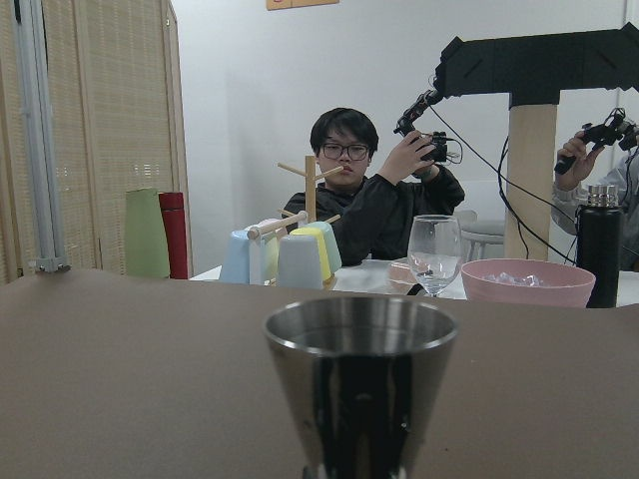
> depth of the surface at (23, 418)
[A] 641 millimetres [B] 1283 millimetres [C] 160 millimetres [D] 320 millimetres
[D]
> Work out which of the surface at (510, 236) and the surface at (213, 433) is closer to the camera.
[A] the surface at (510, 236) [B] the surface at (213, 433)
[B]
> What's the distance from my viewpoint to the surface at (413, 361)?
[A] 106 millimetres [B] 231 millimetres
[A]
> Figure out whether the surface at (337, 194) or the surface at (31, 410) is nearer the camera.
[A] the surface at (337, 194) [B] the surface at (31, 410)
[B]
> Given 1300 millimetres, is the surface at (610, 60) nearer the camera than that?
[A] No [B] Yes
[B]
